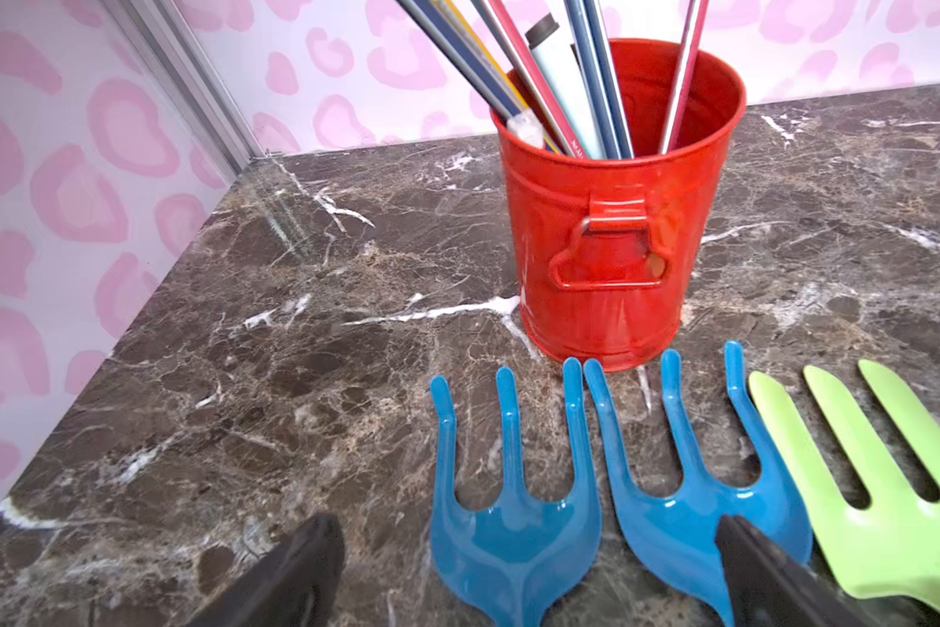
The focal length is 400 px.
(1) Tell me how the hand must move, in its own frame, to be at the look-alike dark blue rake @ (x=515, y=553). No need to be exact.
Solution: left 0 cm, down 6 cm and forward 4 cm
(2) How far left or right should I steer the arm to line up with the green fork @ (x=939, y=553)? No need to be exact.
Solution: right 15 cm
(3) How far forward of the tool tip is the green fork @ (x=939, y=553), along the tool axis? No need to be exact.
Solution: 3 cm
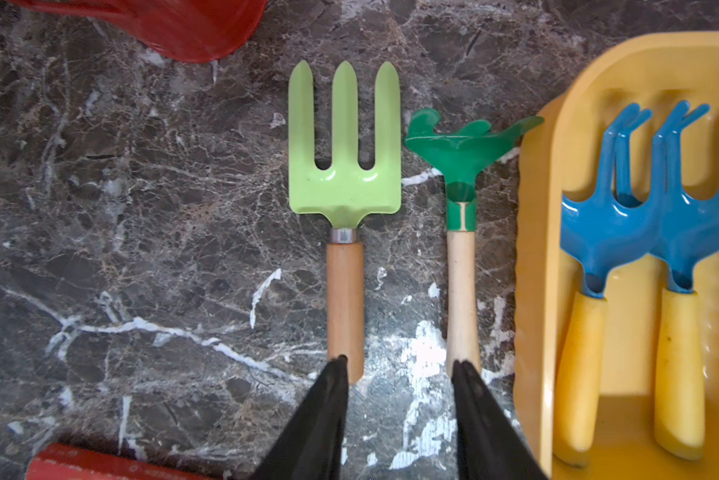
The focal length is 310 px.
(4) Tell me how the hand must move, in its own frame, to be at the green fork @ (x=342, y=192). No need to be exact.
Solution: left 4 cm, up 0 cm and forward 11 cm
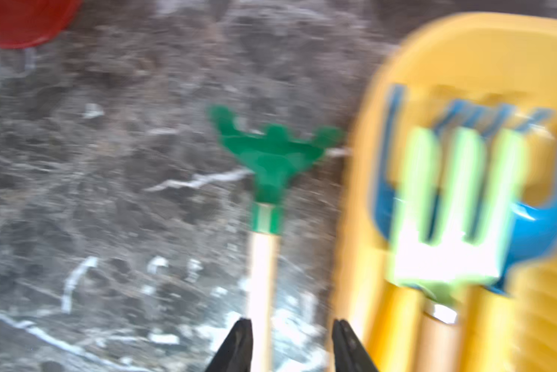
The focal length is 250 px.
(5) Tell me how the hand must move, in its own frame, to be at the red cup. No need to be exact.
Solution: left 16 cm, up 11 cm and forward 11 cm
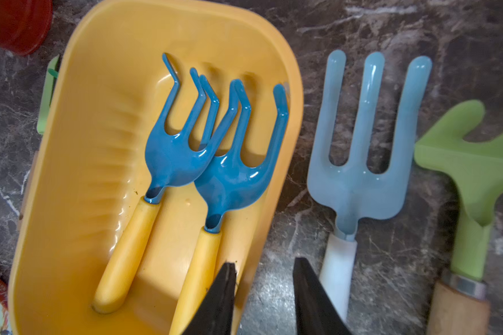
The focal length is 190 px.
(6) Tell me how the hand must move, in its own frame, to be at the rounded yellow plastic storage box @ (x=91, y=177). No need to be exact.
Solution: left 13 cm, up 1 cm and forward 7 cm
